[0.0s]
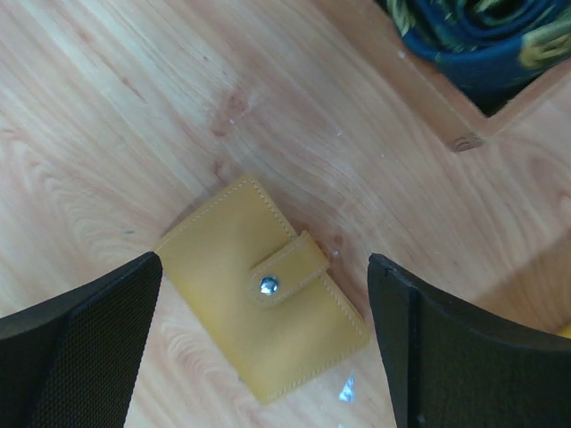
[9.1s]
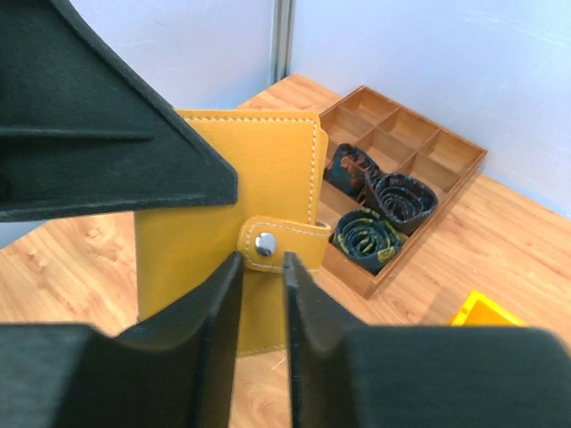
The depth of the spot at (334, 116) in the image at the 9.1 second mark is 0.705 m.
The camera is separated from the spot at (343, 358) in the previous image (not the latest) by 0.189 m.
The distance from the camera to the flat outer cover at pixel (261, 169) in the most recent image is 0.143 m.
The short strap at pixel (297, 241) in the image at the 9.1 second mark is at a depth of 0.149 m.
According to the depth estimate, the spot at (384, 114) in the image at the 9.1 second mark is 0.732 m from the camera.
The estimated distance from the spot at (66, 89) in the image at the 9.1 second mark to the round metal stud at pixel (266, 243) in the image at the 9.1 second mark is 0.080 m.
